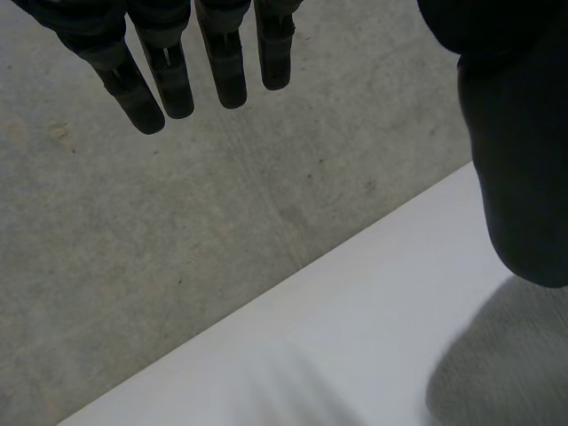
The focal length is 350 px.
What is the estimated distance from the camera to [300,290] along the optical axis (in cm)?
60.0

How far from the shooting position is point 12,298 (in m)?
0.539

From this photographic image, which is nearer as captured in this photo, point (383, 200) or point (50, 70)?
point (50, 70)

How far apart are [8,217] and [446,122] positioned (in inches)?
33.94

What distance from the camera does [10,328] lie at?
54.0 centimetres

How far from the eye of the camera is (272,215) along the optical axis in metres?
0.667

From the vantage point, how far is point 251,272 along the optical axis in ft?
2.162

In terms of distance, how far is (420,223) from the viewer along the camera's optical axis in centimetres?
61.9

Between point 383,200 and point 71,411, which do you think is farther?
point 383,200

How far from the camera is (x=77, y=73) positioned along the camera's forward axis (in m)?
0.553

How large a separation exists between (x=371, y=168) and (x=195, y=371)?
19.90 inches

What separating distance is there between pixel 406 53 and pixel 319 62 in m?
0.209

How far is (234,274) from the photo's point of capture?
0.649 meters

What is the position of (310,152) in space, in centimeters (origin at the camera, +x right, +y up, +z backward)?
(5.0, 12.6, -68.6)

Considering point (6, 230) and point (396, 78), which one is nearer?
point (6, 230)

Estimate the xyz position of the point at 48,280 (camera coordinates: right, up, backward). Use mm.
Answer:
(-379, -104, -553)

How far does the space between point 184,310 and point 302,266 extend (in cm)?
23.5

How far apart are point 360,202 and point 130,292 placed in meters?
0.470

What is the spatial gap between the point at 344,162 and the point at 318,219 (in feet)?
0.424

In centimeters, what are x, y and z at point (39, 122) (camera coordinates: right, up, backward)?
(-38.4, 14.6, -54.0)

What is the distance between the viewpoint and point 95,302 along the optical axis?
576 mm
